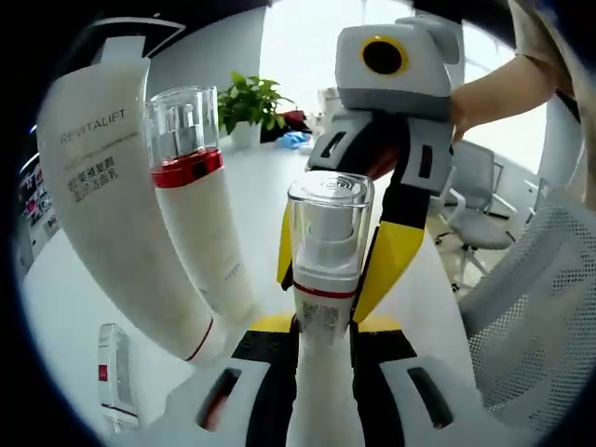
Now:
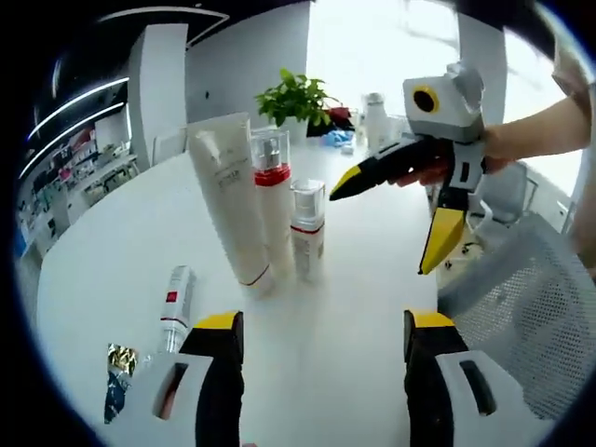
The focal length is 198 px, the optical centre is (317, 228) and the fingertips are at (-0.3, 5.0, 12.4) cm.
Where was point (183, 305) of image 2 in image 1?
[119, 386]
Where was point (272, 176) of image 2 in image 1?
[184, 167]
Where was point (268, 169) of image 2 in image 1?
[180, 156]
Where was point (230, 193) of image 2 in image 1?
[98, 204]
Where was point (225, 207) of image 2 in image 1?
[90, 232]
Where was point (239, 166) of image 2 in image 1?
[117, 148]
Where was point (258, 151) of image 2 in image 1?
[162, 124]
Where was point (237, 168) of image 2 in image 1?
[112, 152]
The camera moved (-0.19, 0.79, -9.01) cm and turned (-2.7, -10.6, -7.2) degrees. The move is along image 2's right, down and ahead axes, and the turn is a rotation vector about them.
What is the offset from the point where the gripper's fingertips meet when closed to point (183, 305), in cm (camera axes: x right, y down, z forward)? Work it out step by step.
In image 1: (119, 386)
Lens distortion: too large to triangulate
Estimated depth ≈ 16.7 cm
Right of the camera ≈ -14.6 cm
Down from the camera ≈ 8.4 cm
From the fingertips = (right, down, depth) − fingertips = (-14.6, 8.4, 16.7) − (-0.3, 5.0, 12.4) = (-14.3, 3.4, 4.3) cm
Is that point where the fingertips would close? no
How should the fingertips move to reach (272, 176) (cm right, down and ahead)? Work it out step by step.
In image 1: (184, 167)
Lens distortion: too large to triangulate
Estimated depth ≈ 17.3 cm
Right of the camera ≈ -4.1 cm
Down from the camera ≈ -4.8 cm
From the fingertips = (right, down, depth) − fingertips = (-4.1, -4.8, 17.3) − (-0.3, 5.0, 12.4) = (-3.8, -9.8, 4.9) cm
Is that point where the fingertips would close? no
